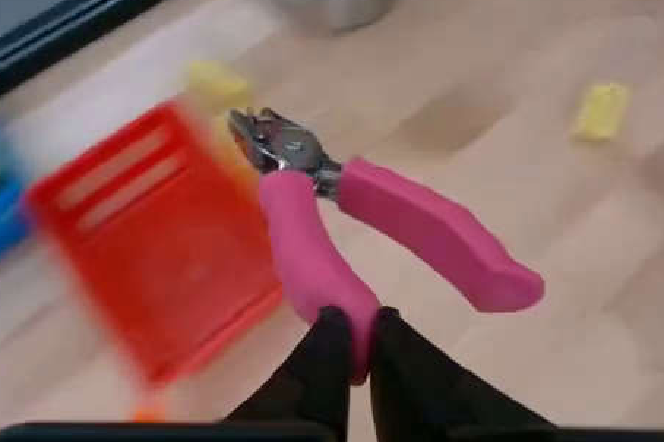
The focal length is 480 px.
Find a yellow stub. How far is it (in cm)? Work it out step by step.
Pixel: (600, 117)
Opposite edges: (582, 104), (620, 119)
Apparent size = sqrt((620 - 582)^2 + (119 - 104)^2) = 41 px
Real size: about 3.0 cm
Distance from the camera = focal length * real size / apparent size = 480 * 3.0 / 41 = 35.1 cm
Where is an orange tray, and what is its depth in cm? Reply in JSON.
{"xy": [154, 226], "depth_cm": 33.4}
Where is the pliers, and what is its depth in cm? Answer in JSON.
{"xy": [414, 214], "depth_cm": 14.2}
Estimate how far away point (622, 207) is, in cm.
33.1
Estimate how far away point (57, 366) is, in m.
0.297
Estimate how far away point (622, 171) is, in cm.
34.2
